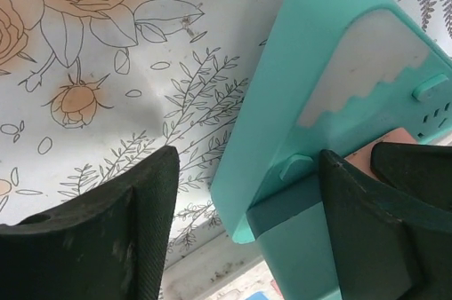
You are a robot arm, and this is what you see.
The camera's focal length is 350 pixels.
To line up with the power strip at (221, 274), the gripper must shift left.
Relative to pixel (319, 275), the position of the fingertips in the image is higher.
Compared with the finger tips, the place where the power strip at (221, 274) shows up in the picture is lower.
